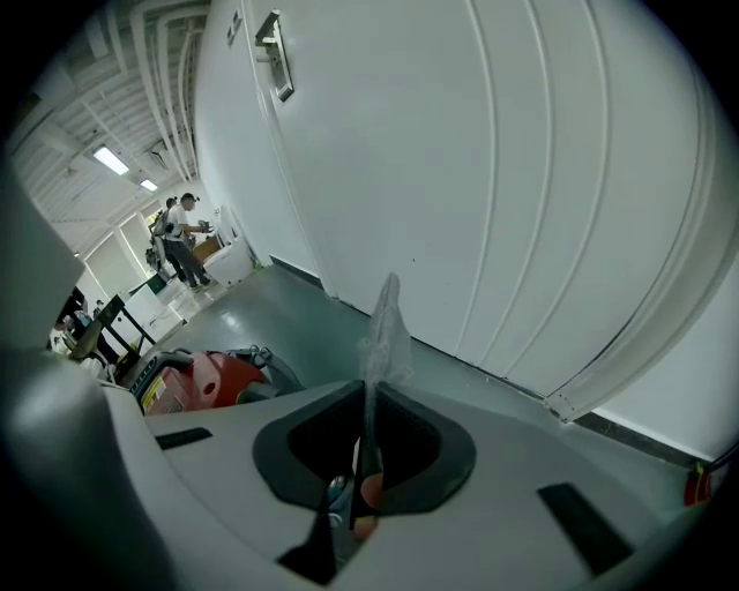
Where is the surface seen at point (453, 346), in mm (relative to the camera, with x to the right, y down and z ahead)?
(259, 150, 497)

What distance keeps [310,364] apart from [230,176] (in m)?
1.717

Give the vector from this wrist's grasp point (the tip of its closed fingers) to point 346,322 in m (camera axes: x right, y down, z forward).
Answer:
(-0.090, 0.053, 0.639)

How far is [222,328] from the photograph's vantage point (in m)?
0.937

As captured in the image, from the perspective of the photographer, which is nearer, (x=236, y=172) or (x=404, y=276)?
(x=404, y=276)

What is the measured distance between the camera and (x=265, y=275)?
1362 millimetres

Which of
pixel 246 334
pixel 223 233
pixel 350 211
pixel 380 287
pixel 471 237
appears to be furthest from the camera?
pixel 223 233

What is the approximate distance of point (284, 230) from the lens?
0.881m

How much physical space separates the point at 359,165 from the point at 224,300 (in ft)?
5.046

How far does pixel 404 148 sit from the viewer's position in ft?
0.827

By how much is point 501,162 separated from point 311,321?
841 mm

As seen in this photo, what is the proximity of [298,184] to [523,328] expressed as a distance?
76.8 centimetres

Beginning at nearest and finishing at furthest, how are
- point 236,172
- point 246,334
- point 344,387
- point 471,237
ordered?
point 344,387 < point 471,237 < point 246,334 < point 236,172

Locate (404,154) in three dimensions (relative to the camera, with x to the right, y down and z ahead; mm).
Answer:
(64, -263, 260)

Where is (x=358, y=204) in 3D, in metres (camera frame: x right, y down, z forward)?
(-0.027, -0.237, 0.410)

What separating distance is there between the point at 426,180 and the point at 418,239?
12.5cm

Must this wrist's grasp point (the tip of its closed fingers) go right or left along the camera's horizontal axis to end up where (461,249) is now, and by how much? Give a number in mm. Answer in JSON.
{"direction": "right", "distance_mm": 187}

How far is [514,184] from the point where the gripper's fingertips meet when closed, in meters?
0.319

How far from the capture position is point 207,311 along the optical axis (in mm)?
1173

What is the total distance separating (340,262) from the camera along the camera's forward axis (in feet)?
2.106

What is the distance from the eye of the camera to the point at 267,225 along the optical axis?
105.7 cm

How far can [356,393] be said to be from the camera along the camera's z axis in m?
0.092

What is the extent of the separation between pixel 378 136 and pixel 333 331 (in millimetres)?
670

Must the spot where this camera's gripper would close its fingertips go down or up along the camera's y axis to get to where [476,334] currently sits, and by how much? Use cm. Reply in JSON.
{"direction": "down", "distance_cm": 4.1}

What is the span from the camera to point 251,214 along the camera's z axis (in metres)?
1.210

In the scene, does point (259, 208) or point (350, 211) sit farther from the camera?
point (259, 208)
